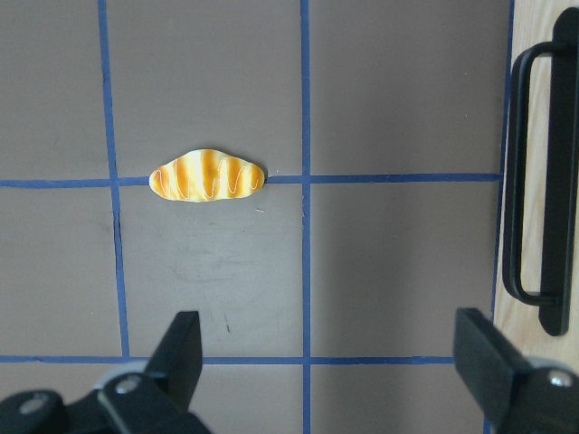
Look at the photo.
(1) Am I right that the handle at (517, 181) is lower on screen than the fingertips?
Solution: No
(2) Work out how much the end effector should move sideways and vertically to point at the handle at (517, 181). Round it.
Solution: Right: 17 cm, up: 3 cm
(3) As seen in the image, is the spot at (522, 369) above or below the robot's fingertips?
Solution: Below
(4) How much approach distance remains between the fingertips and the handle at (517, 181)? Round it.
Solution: 21 cm
